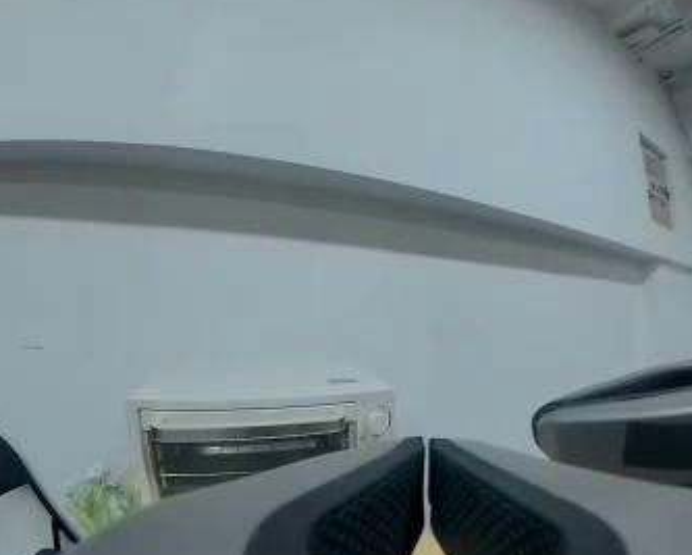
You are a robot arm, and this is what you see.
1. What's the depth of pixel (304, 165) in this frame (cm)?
81.6 cm.
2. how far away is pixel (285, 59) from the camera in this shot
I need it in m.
0.820 m.
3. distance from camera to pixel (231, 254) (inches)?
35.7 in.
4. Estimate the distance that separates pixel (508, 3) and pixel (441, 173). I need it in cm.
113.8 cm.
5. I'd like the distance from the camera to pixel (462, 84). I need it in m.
0.968 m.
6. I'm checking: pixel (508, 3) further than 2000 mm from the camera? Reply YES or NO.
NO.
